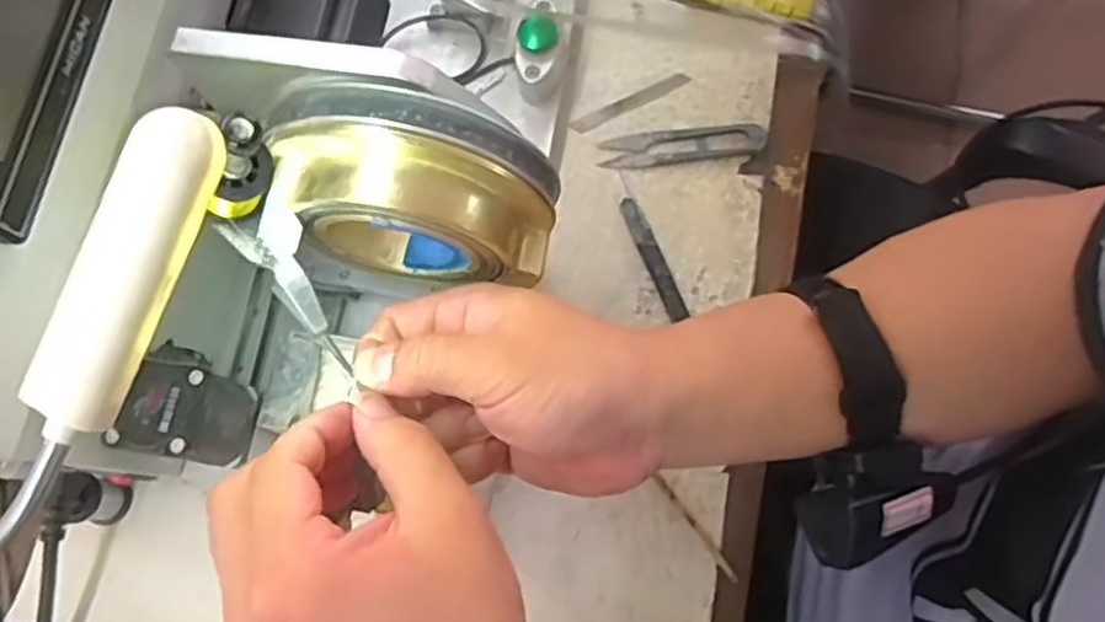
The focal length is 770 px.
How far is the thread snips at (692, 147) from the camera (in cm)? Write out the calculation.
Endpoints: (597, 163), (767, 140)
Actual span: about 10.7 cm
Span in the image = sqrt((767 - 597)^2 + (163 - 140)^2) = 172 px
Distance = focal length * actual span / span in the image = 770 * 10.7 / 172 = 47.9 cm
